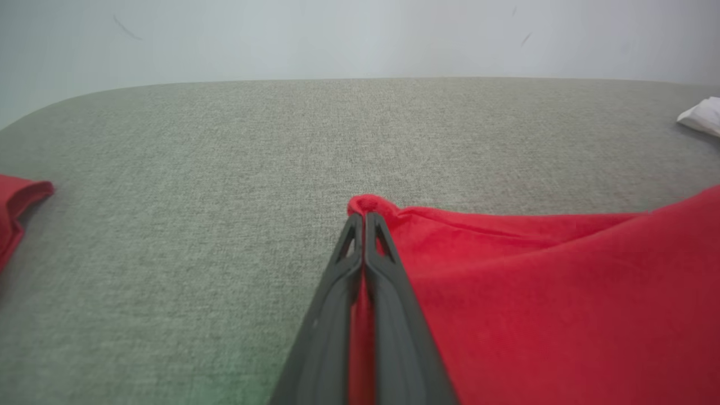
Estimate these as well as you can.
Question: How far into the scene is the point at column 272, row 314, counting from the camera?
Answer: ~98 millimetres

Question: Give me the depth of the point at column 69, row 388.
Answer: ~81 millimetres

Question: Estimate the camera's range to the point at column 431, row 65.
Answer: ~418 millimetres

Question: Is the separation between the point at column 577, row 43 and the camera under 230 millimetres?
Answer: nope

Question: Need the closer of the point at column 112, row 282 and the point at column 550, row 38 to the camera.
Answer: the point at column 112, row 282

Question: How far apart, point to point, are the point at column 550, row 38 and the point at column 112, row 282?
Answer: ~560 millimetres

